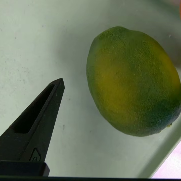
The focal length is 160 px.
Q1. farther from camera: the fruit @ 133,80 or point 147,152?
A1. point 147,152

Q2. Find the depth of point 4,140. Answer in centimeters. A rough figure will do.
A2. roughly 8 centimeters

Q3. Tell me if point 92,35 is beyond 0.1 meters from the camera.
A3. yes

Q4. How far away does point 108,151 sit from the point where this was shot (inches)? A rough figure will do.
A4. roughly 7 inches

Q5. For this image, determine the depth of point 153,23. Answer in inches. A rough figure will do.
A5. roughly 6 inches

